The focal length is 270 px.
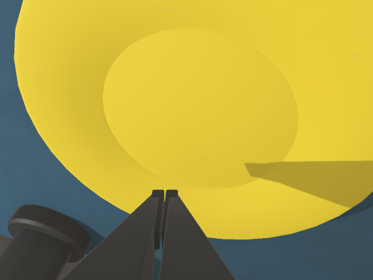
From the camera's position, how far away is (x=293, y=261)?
9.31 inches

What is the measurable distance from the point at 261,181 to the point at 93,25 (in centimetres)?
12.8

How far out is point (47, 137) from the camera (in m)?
0.169

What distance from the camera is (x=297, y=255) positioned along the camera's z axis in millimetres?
228

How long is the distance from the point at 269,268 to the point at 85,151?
20.0 cm

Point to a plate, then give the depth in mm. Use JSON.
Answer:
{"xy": [213, 97], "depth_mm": 138}

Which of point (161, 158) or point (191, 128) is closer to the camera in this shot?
point (191, 128)

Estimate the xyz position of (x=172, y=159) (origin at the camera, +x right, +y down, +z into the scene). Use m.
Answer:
(-0.009, 0.013, 0.177)

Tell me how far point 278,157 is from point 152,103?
7.8cm

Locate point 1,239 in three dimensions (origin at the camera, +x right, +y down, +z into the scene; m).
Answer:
(-0.388, 0.208, 0.554)

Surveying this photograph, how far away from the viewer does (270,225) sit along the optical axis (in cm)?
18.1

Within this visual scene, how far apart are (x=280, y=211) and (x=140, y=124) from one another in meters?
0.104

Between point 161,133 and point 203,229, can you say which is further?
point 203,229

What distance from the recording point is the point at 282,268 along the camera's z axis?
0.818 ft

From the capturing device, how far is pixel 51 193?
253mm

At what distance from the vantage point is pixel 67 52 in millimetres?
130

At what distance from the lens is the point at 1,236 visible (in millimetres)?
558

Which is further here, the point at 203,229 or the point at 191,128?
the point at 203,229
